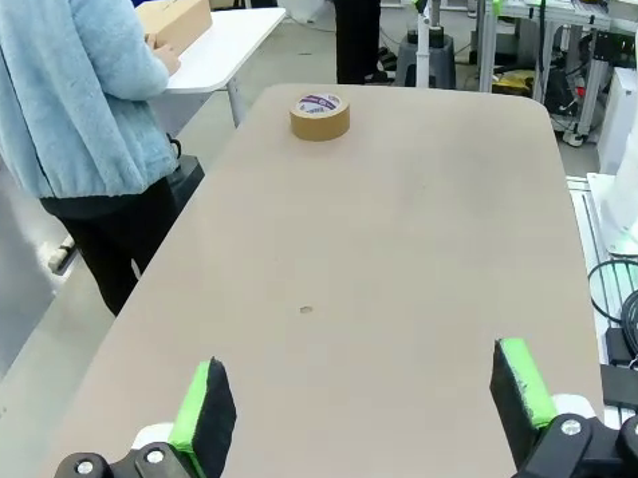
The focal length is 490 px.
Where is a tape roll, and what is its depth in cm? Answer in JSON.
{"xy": [319, 117], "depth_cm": 84.3}
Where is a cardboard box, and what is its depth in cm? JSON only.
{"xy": [173, 22], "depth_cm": 121.8}
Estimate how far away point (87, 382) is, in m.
0.515
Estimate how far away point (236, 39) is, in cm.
132.6
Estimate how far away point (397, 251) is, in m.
0.642
